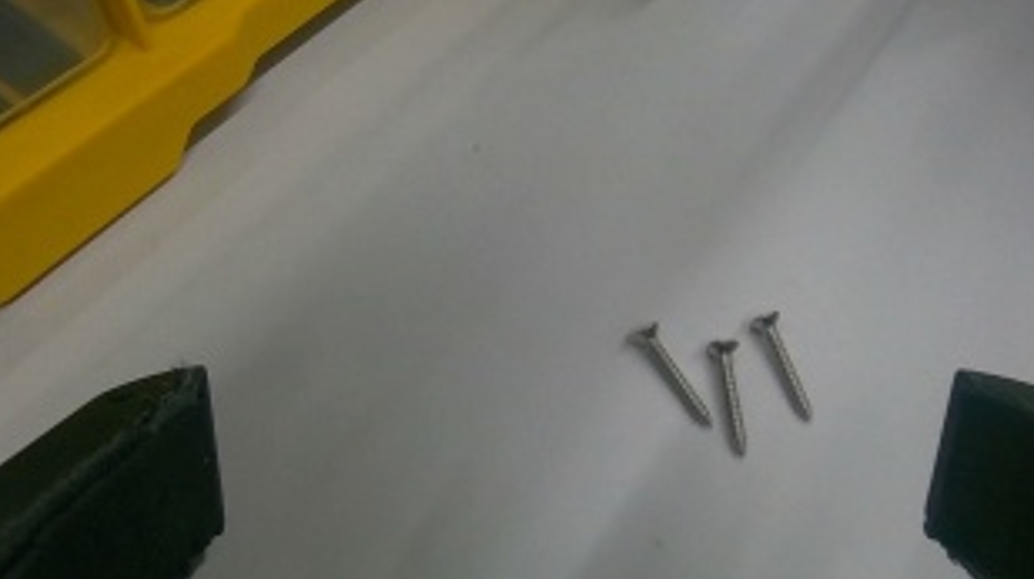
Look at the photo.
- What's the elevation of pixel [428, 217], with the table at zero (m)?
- about 0.000 m
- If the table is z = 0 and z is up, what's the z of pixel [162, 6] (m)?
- about 0.030 m
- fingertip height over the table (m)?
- about 0.038 m
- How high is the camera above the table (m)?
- about 0.139 m
